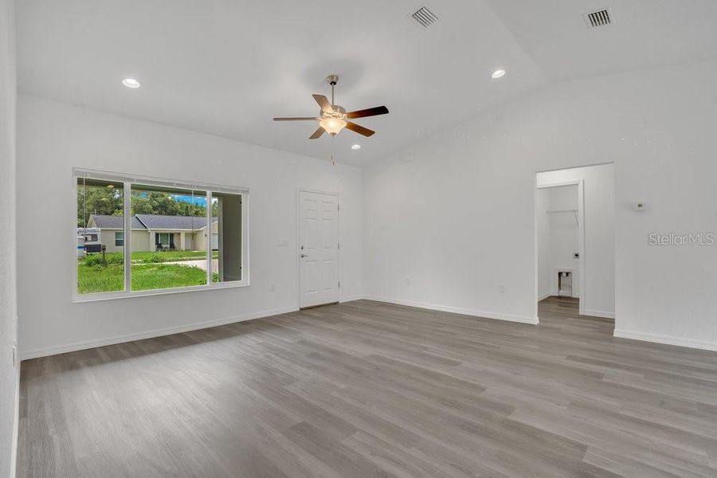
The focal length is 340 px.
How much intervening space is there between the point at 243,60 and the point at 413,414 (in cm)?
372

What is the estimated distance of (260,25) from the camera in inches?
122

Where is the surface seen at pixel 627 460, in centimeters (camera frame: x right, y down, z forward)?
(158, 131, 199)

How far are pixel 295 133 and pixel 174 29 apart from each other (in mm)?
2469

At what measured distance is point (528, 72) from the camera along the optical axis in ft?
14.8

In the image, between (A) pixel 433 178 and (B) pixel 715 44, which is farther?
(A) pixel 433 178

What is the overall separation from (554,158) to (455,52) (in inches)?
87.8

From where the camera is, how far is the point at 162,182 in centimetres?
461

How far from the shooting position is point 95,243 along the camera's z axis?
4176 millimetres

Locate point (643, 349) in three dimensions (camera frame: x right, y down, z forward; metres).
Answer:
(3.32, 1.29, 3.94)

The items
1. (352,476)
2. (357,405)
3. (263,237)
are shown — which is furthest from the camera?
(263,237)

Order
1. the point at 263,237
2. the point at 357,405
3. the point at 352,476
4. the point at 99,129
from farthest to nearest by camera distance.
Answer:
the point at 263,237, the point at 99,129, the point at 357,405, the point at 352,476

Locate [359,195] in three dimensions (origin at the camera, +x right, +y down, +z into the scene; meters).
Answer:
(0.03, -0.96, 7.43)

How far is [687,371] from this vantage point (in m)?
3.28

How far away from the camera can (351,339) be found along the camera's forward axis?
4402 millimetres

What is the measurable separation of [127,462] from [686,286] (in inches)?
225

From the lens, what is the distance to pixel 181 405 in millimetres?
2686

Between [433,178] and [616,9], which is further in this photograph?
[433,178]

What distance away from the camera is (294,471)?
1.93 m

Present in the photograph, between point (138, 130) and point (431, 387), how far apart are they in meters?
4.68

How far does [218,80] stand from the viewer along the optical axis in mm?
3801

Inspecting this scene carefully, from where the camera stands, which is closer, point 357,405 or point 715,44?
point 357,405

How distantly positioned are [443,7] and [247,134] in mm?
3254
